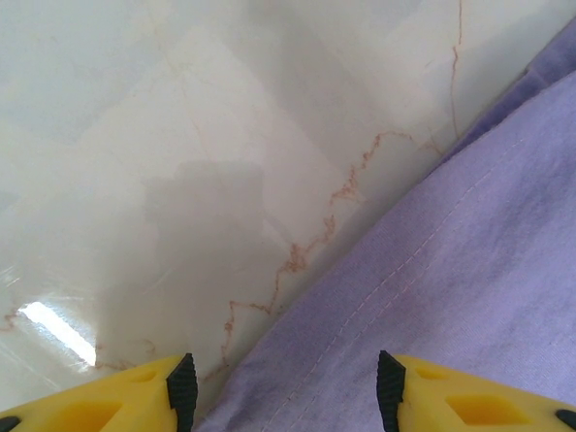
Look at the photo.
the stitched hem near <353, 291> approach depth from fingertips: 1.6 centimetres.
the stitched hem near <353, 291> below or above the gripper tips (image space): Above.
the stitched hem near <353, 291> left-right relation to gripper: Right.
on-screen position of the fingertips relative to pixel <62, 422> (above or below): Above.
